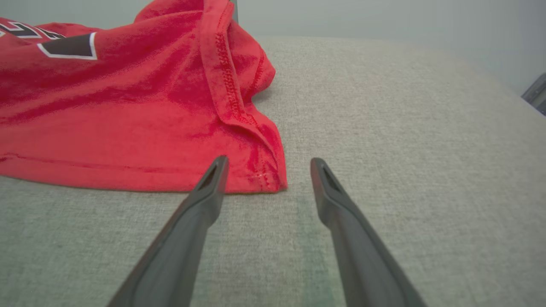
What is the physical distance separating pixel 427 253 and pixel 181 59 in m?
0.204

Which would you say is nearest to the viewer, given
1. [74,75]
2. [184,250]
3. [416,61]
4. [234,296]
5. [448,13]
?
[184,250]

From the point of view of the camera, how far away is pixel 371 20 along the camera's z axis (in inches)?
21.75

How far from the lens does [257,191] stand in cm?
12.4

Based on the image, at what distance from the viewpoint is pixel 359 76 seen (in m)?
0.226

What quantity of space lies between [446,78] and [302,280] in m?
0.278

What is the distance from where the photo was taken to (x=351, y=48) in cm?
29.0

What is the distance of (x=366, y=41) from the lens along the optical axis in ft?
1.036

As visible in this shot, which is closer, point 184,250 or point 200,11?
point 184,250

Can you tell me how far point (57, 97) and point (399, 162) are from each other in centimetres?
25.8

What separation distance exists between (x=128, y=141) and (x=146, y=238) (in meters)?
0.070

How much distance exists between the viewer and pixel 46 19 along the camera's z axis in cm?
55.0

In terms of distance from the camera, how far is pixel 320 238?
0.111 metres

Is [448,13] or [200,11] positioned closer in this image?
[200,11]

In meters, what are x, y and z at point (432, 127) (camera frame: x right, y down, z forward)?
(0.136, -0.020, 0.173)

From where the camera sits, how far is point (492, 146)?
162 mm

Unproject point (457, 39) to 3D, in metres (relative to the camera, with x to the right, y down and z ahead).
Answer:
(0.535, -0.323, 0.575)

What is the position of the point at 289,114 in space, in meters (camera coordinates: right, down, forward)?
(0.015, -0.031, 0.174)

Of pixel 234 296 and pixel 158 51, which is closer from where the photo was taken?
pixel 234 296

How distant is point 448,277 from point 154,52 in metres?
0.239

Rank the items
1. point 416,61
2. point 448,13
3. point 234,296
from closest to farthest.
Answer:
point 234,296, point 416,61, point 448,13

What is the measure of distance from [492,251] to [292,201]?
0.113m

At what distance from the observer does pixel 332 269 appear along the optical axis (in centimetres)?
10.2
